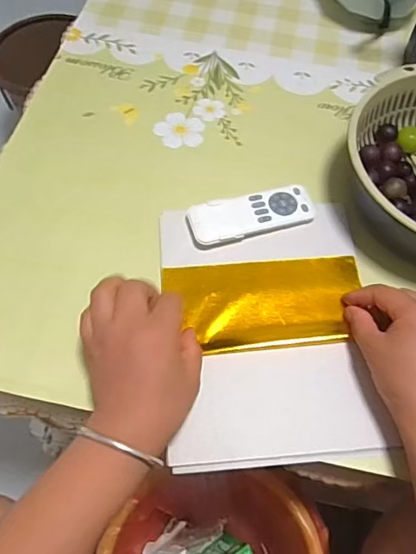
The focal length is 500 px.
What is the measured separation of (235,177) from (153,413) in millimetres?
285

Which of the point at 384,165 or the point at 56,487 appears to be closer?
the point at 56,487

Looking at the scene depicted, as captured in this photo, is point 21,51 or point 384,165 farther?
point 21,51

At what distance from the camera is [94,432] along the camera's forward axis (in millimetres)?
381

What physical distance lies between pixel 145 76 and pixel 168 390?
412 millimetres

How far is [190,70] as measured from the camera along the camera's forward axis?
0.62 meters

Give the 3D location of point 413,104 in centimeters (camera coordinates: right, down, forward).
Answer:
(23.1, -19.4, 54.8)

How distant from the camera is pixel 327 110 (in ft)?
1.94

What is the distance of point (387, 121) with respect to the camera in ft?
1.81

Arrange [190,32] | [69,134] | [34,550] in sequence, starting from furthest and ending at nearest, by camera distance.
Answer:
[190,32], [69,134], [34,550]

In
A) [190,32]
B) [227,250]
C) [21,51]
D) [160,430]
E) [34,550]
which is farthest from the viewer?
[21,51]

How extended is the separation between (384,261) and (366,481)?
0.21 m

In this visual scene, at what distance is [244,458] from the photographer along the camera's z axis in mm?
418

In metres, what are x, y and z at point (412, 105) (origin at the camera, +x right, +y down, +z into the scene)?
(0.230, -0.193, 0.549)

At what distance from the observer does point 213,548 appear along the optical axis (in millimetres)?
668

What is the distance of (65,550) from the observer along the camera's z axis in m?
0.34

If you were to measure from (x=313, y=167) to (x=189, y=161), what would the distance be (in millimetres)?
139

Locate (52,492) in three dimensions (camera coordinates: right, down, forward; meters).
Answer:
(-0.105, 0.145, 0.353)

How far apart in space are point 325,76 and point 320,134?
0.341ft

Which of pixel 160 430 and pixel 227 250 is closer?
pixel 160 430

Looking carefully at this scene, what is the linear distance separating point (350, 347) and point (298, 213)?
0.15 metres

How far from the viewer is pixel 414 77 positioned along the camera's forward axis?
52.3cm

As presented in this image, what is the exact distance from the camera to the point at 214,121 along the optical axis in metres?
0.58
